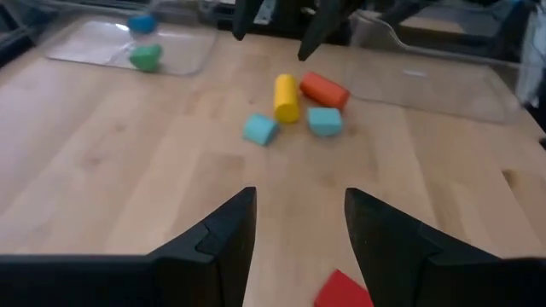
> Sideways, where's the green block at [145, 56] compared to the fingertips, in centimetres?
My estimate is 18 cm left.
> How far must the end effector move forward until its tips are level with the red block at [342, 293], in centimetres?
Looks like 5 cm.
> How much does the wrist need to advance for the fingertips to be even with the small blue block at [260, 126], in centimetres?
Looks like 20 cm.
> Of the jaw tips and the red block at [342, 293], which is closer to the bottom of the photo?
The red block at [342, 293] is nearer the bottom of the photo than the jaw tips.
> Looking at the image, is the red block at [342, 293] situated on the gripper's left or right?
The red block at [342, 293]? right.
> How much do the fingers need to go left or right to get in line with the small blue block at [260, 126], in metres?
0.03 m left, more or less.
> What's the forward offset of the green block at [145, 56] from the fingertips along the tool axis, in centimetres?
29 cm ahead.
